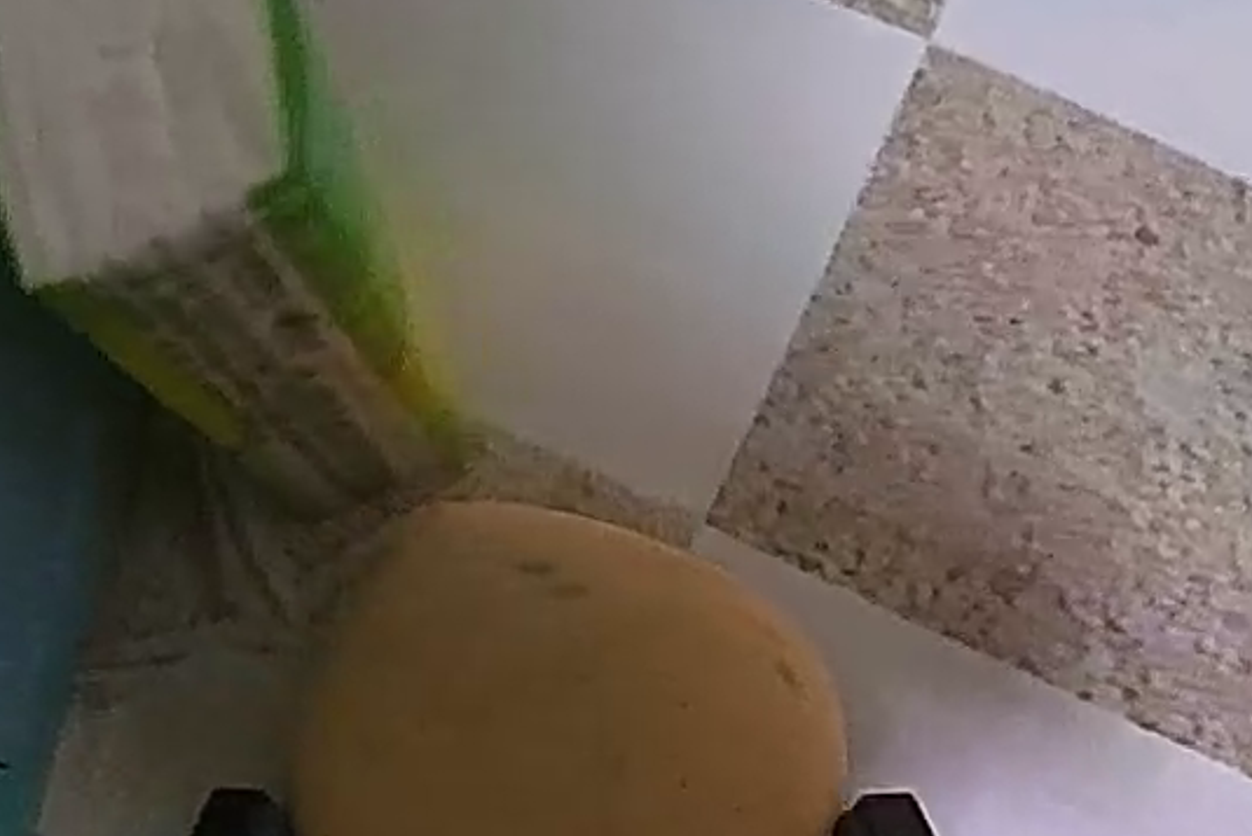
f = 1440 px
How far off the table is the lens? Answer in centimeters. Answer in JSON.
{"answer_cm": 14}

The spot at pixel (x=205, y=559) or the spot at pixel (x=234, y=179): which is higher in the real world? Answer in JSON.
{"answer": "spot at pixel (x=234, y=179)"}

